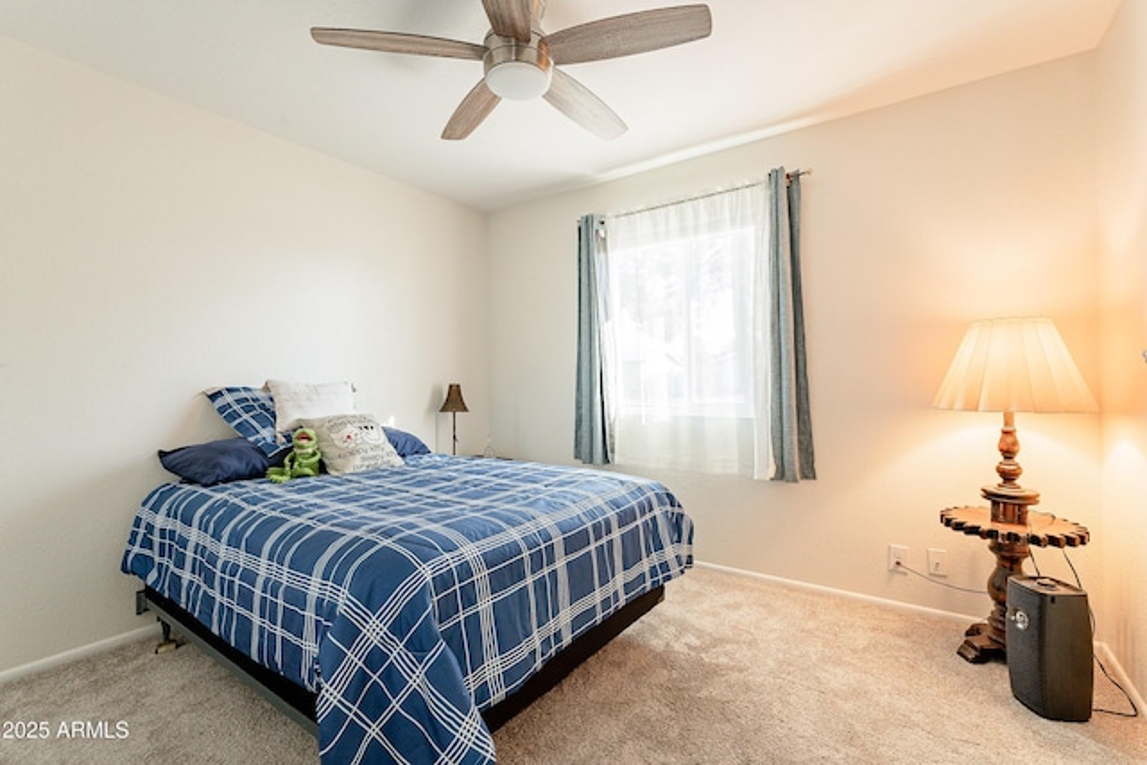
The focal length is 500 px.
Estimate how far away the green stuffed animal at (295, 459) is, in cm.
246.3
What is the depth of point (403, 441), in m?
3.033
